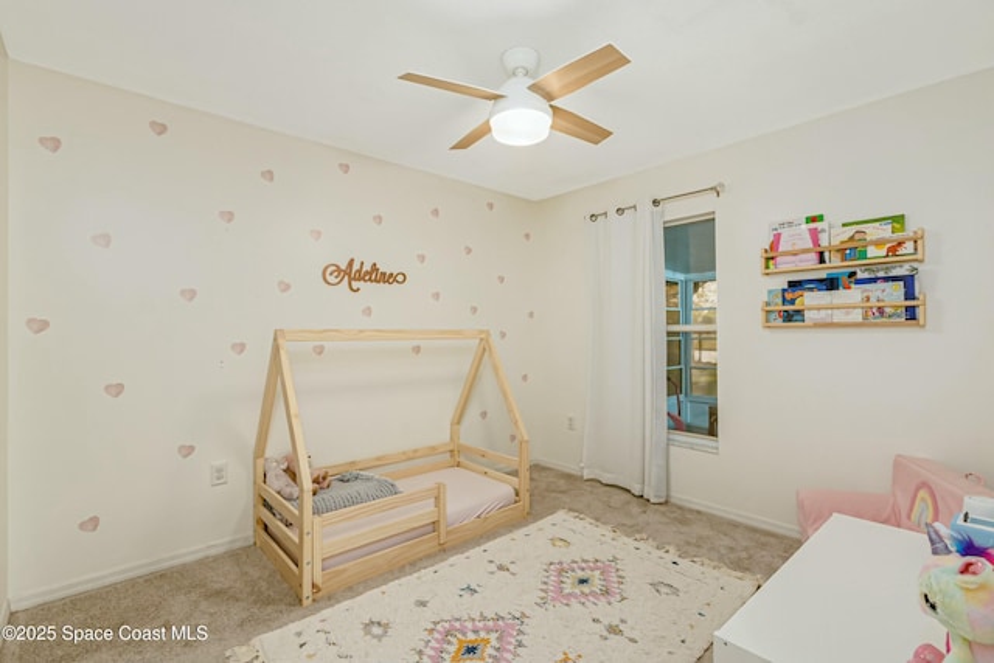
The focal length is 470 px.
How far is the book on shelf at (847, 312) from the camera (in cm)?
245.1
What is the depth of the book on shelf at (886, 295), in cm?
227.1
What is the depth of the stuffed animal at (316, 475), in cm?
260.8
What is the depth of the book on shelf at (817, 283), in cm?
254.1
